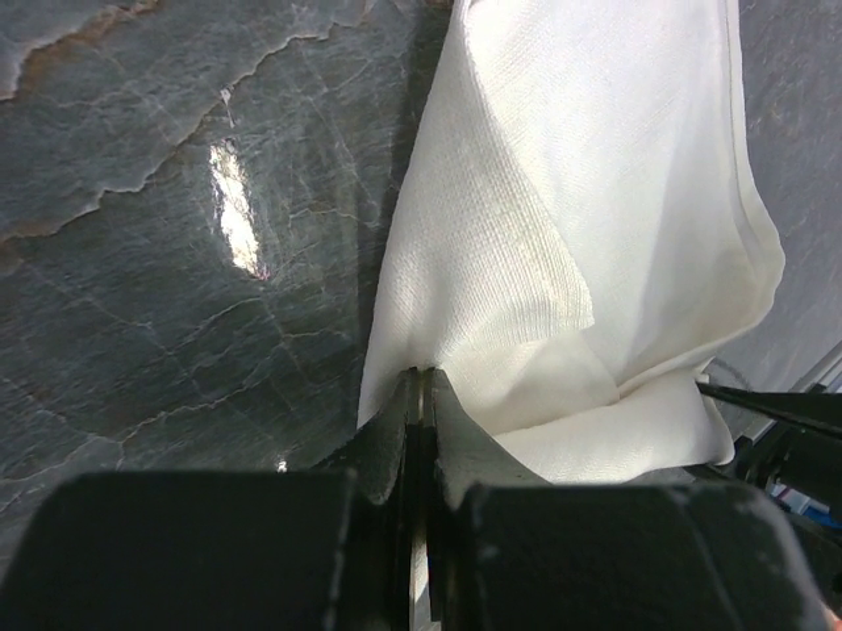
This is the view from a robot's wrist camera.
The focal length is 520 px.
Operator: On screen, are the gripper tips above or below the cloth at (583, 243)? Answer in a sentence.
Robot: In the photo, the gripper tips are below the cloth at (583, 243).
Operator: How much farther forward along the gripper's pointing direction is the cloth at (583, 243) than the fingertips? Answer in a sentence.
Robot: In the gripper's forward direction, the gap from the tips to the cloth at (583, 243) measures 2.3 inches.
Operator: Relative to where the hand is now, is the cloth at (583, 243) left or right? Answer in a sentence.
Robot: The side of the gripper that the cloth at (583, 243) is on is the right.
